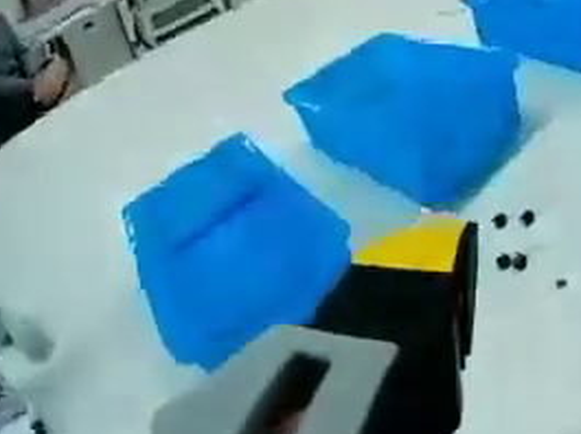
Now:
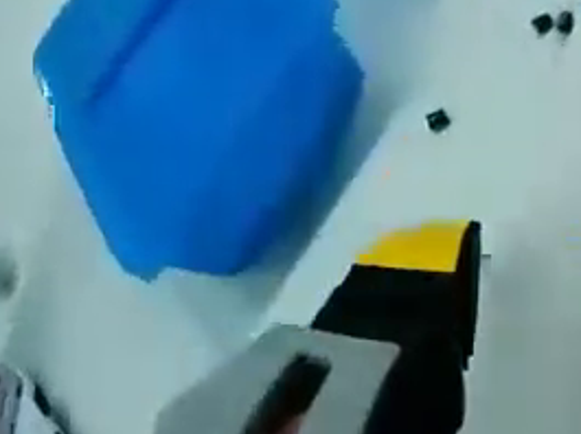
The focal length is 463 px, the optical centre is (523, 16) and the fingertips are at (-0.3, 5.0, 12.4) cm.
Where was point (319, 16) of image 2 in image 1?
[338, 242]
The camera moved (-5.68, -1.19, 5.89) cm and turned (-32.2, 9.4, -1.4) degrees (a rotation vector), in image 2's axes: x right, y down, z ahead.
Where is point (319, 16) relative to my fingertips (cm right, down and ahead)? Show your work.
Match in image 1: (338, 242)
Lens distortion: too large to triangulate
Depth by eye ~ 13.8 cm
Right of the camera ~ -6.5 cm
Down from the camera ~ 0.0 cm
Offset = (right, down, depth) - fingertips = (-6.5, 0.0, 13.8) - (-0.3, 5.0, 12.4) = (-6.2, -5.0, 1.4) cm
If I closed now, would that point be between the fingertips? no
